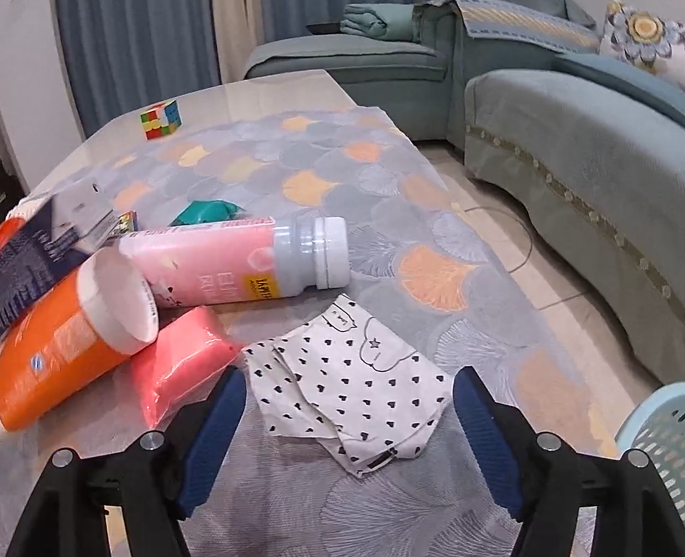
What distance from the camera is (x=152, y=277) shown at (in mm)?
169

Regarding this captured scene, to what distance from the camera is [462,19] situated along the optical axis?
79.3cm

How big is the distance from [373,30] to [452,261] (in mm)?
1389

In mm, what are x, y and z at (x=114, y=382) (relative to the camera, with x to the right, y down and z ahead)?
(-134, 59, 159)

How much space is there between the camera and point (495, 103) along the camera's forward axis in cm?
84.5

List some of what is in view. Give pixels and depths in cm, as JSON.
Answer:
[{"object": "heart-print wrapper", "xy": [348, 394], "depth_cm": 14.5}]

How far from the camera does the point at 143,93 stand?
5.398 feet

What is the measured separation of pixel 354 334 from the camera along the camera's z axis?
0.17 meters

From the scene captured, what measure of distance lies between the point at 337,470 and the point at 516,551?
0.10m

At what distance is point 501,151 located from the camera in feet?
2.94

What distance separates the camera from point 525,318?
6.98 inches

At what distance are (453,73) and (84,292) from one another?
1.28m

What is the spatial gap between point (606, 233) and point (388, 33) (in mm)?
1114

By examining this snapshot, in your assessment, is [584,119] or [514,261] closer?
[584,119]

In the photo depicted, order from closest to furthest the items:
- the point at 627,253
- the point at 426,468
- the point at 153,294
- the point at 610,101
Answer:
the point at 426,468 → the point at 153,294 → the point at 627,253 → the point at 610,101

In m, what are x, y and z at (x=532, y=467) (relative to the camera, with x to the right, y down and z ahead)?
(0.045, 0.044, 0.062)

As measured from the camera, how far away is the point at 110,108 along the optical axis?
162.0 cm

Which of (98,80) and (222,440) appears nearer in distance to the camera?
(222,440)
